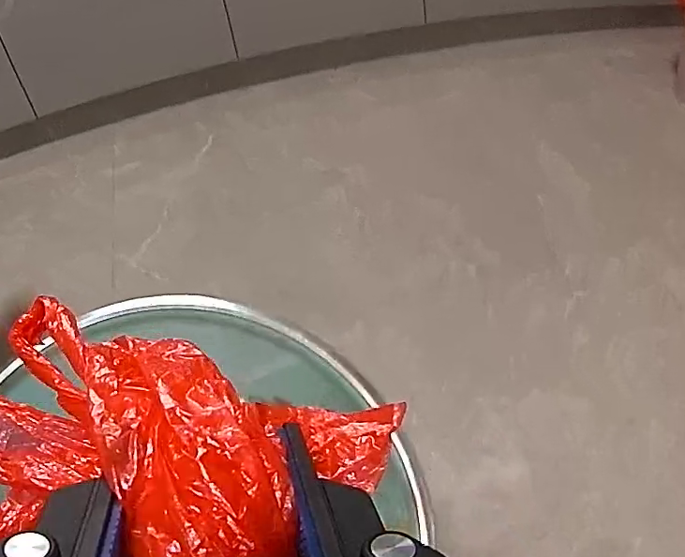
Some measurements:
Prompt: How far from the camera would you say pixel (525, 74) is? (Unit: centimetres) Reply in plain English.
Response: Pixel (525, 74) is at a depth of 115.6 centimetres.

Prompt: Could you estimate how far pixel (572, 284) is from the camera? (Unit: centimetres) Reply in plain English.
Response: In camera coordinates, pixel (572, 284) has a depth of 79.5 centimetres.

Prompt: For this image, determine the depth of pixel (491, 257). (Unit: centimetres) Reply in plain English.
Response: Looking through the camera, pixel (491, 257) is about 83.6 centimetres away.

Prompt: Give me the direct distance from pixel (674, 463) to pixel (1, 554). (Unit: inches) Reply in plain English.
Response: Pixel (674, 463) and pixel (1, 554) sit about 29.2 inches from each other.

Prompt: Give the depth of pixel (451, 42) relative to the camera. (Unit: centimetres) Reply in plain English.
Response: In this image, the depth of pixel (451, 42) is roughly 121.0 centimetres.

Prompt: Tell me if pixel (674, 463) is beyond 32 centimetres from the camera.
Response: yes

